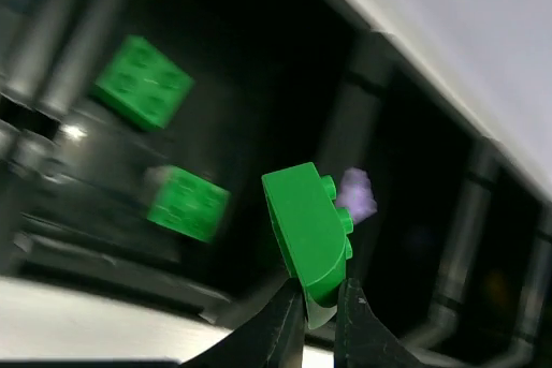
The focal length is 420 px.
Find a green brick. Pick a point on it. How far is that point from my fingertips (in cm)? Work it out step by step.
Where the fingertips would meet: pixel (316, 289), depth: about 14.9 cm
Green brick: pixel (141, 84), depth: about 20.2 cm
Forward = object depth - fingertip depth = 20.2 - 14.9 = 5.3 cm
Right of the fingertips: about -8.7 cm
Down from the fingertips: about -9.3 cm
Straight-line distance = sqrt(forward^2 + right^2 + down^2) = sqrt(5.3^2 + (-8.7)^2 + (-9.3)^2) = 13.8 cm
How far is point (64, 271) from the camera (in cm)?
17.9
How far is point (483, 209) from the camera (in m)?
0.298
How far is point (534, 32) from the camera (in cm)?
33.8
